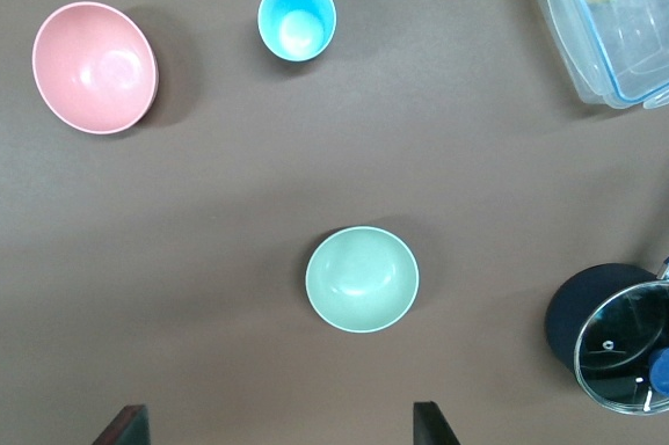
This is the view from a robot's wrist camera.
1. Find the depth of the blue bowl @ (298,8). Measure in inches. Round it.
Somewhere near 20 inches.
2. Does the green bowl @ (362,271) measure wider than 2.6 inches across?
yes
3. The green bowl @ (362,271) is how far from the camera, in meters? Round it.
Close to 0.59 meters.
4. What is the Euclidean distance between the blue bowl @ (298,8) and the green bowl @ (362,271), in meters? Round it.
Estimated: 0.32 meters.
